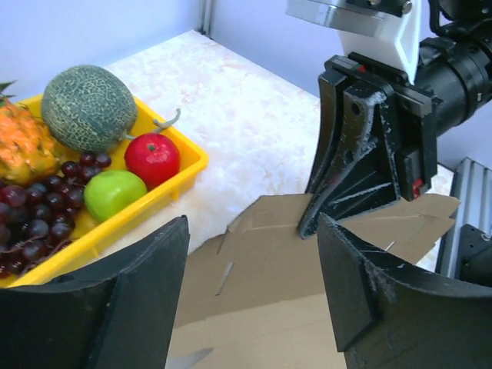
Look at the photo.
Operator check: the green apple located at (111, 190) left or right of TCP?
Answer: To grasp the green apple located at (111, 190), the jaws have to slide left.
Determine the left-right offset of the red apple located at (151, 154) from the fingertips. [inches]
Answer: Measured sideways from the fingers, the position of the red apple located at (151, 154) is 5.2 in left.
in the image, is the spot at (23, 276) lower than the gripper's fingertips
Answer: Yes.
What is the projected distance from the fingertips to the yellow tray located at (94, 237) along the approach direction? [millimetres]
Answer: Depth-wise, along the approach, the yellow tray located at (94, 237) lies in front of the fingers by 78 mm.
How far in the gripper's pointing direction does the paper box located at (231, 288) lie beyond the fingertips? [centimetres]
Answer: In the gripper's forward direction, the gap from the tips to the paper box located at (231, 288) measures 1.7 cm.
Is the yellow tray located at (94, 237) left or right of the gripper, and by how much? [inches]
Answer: Laterally, the yellow tray located at (94, 237) lies away from the gripper tips by 6.6 in left.
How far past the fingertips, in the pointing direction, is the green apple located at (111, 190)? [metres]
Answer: The along-axis distance from the fingertips to the green apple located at (111, 190) works out to 0.140 m.
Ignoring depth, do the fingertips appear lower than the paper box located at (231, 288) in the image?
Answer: No.
